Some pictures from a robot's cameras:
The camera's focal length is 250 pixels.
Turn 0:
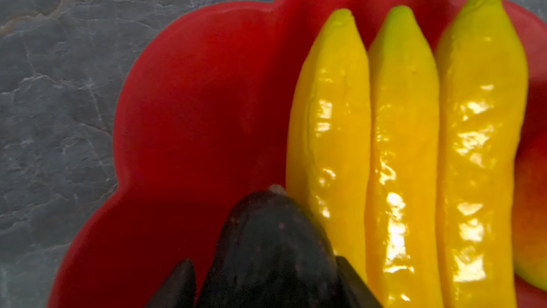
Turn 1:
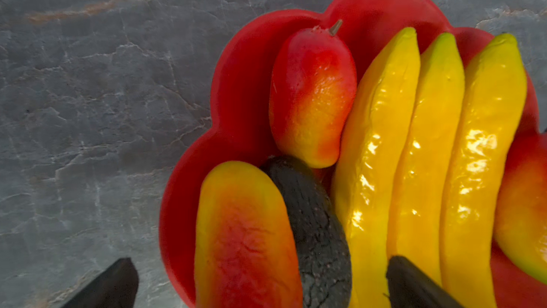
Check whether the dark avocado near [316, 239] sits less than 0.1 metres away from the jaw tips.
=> Yes.
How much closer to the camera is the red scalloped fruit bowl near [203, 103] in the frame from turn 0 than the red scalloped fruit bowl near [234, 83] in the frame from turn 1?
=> 0.029 metres.
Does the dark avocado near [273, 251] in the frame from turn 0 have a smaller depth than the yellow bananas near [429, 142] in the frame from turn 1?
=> Yes.
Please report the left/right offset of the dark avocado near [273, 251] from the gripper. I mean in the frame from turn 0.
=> 0.006 metres right.
